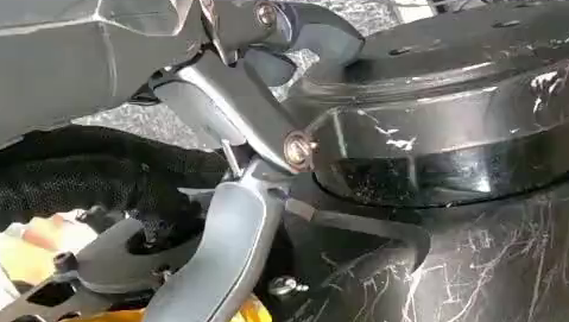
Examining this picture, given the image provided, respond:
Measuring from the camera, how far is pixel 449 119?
13.9 centimetres

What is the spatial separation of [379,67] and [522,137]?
0.04 m

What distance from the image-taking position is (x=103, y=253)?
154mm

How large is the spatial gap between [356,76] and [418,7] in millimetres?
570

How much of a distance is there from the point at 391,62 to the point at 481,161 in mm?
39

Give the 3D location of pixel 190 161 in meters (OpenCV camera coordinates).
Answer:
(-0.032, 0.000, 0.172)

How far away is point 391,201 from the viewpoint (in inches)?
6.27

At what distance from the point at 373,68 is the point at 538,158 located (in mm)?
54

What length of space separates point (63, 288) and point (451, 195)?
0.12 m

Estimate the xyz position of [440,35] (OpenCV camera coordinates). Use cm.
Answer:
(4.9, -3.9, 16.5)

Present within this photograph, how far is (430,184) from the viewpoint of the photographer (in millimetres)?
151

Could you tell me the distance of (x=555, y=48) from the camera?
14.0 cm

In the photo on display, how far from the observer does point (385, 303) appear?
0.14 m

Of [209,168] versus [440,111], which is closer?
[440,111]

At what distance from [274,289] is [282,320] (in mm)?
12

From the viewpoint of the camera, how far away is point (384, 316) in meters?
0.14

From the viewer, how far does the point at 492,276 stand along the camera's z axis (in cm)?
14.1

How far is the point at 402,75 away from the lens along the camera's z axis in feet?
0.49

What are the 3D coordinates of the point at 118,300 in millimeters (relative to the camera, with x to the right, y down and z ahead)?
(-45, 38, 135)
